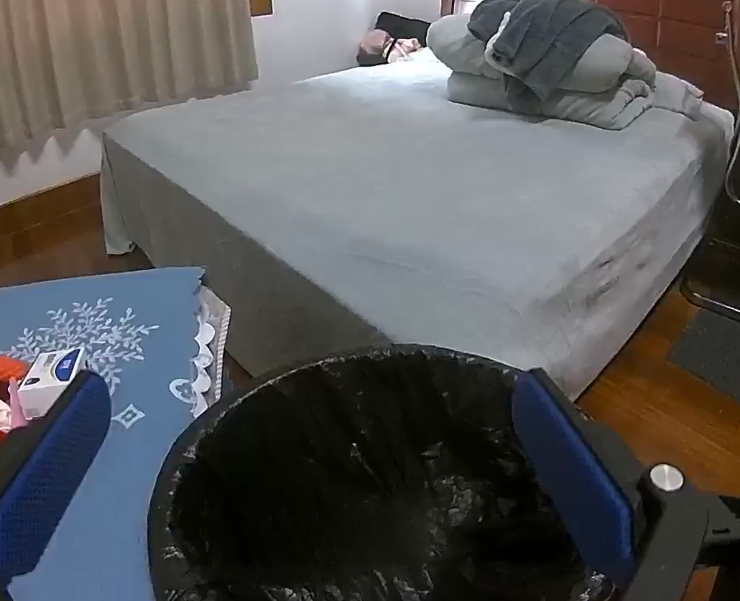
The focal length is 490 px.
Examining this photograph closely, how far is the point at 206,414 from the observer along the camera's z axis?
1.284 ft

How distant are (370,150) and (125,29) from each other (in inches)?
60.54

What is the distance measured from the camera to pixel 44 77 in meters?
1.642

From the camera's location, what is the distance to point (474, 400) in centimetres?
43.5

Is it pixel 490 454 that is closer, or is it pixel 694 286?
pixel 490 454

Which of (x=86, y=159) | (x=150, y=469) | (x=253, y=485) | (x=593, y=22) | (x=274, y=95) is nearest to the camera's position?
(x=150, y=469)

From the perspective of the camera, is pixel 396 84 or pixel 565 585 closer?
pixel 565 585

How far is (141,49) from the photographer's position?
74.05 inches

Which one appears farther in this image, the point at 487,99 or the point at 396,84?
the point at 396,84

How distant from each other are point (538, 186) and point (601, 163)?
0.839ft

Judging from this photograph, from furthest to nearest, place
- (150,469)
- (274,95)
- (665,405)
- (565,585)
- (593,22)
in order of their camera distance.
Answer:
(274,95) → (593,22) → (665,405) → (150,469) → (565,585)

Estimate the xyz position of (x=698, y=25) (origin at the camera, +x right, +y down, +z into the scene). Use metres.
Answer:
(1.489, -1.115, 1.516)

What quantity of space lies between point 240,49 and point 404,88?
99.5 centimetres

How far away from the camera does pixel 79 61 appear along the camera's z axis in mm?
1725

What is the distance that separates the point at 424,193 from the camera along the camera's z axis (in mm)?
910

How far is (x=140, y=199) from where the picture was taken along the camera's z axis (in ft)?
4.679

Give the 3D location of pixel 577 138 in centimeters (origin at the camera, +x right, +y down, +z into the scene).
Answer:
(58.9, -42.9, 121.5)

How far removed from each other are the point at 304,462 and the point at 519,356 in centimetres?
33.4

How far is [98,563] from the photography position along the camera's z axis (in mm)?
281

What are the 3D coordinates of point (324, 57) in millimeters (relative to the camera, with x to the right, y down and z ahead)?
(-252, -1463, 2686)

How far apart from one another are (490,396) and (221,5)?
7.799 ft

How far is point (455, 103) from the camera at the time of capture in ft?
5.340

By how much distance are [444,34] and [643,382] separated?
4.273 feet
